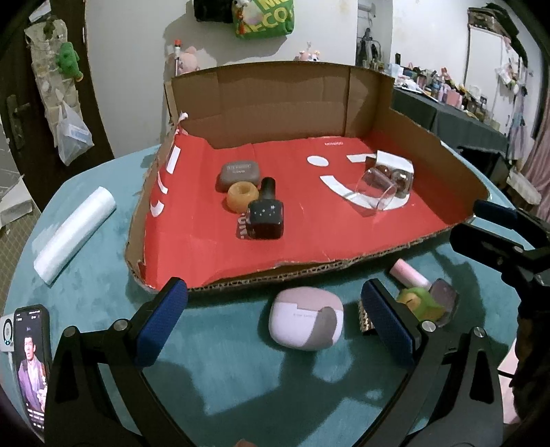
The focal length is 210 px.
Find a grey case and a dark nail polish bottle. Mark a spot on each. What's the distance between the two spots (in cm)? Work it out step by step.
Grey case: pixel (239, 174), depth ≈ 24.6 cm
Dark nail polish bottle: pixel (265, 215), depth ≈ 19.3 cm
Gap in the image plane ≈ 6.0 cm
Depth gap = 24.6 - 19.3 = 5.3 cm
Straight-line distance = √(gap in the image plane² + depth gap²) = √(6.0² + 5.3²) = 8.0 cm
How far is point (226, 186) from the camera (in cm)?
24.4
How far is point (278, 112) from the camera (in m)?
0.313
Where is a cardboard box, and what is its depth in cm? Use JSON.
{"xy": [275, 103], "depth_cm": 30.1}
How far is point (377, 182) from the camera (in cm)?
21.7
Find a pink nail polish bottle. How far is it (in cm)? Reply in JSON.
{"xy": [412, 277], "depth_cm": 15.1}
